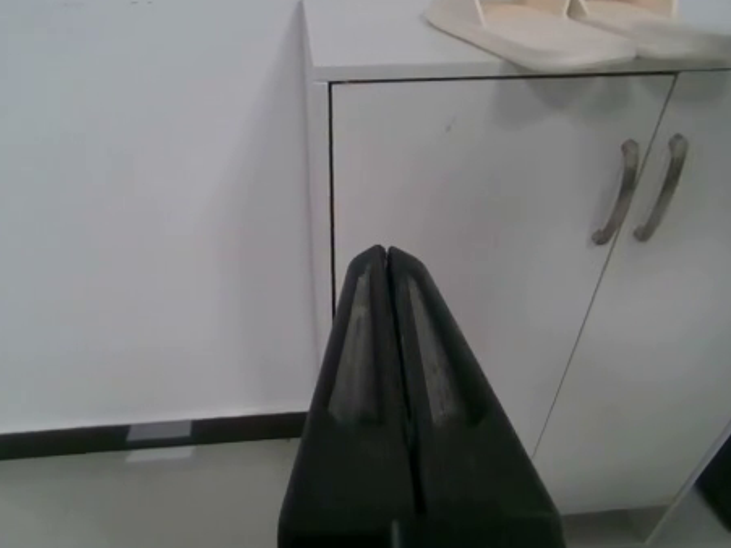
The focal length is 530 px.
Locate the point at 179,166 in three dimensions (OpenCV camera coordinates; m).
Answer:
(-0.180, -0.104, 0.507)

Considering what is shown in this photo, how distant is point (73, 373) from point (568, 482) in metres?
0.629

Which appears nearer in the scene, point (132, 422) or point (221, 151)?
point (221, 151)

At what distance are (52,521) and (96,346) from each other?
0.250 m

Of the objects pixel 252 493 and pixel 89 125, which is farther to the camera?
pixel 252 493

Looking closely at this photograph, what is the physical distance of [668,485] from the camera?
647mm

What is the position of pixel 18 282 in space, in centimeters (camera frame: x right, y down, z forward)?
(-38.1, 1.0, 56.4)

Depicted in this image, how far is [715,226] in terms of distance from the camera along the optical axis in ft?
1.295

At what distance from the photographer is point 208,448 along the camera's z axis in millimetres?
759

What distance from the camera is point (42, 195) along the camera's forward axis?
1.655 ft

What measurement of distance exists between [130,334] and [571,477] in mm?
554

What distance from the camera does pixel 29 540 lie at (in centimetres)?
64.9

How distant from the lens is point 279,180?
53.1 centimetres

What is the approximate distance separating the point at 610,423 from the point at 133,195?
0.536m

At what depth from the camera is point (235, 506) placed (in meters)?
0.699

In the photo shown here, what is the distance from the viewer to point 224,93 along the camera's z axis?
46.9 cm

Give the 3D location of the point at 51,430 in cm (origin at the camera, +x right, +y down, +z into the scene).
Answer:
(-44.1, 22.0, 71.8)

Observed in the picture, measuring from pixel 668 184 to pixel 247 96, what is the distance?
0.342 m

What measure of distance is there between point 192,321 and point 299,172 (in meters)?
0.240

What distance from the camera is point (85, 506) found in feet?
2.243

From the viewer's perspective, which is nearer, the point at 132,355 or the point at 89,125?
the point at 89,125
